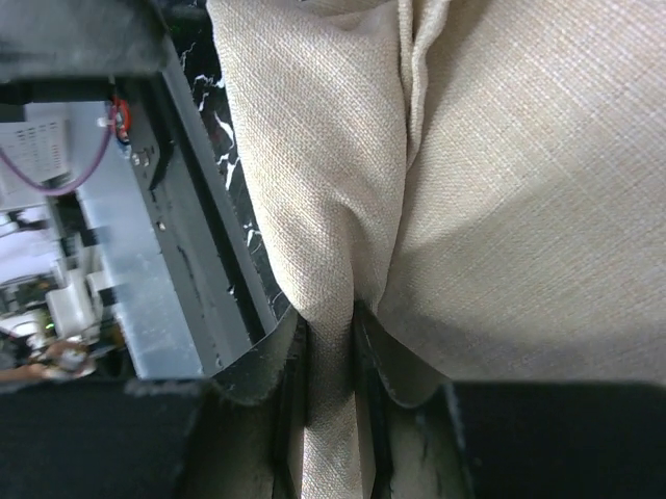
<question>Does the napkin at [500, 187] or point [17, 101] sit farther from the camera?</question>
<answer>Of the two, the napkin at [500, 187] and point [17, 101], the farther is point [17, 101].</answer>
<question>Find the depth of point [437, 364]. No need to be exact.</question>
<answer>As far as I can tell, point [437, 364] is 134 millimeters from the camera.</answer>
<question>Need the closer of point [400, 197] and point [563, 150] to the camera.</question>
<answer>In this photo, of point [400, 197] and point [563, 150], the one closer to the camera is point [563, 150].</answer>
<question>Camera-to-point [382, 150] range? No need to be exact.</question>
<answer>Looking through the camera, point [382, 150] is about 107 millimeters away.</answer>
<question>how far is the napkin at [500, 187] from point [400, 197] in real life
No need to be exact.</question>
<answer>Straight-line distance, point [400, 197] to the napkin at [500, 187]: 28 millimeters.</answer>
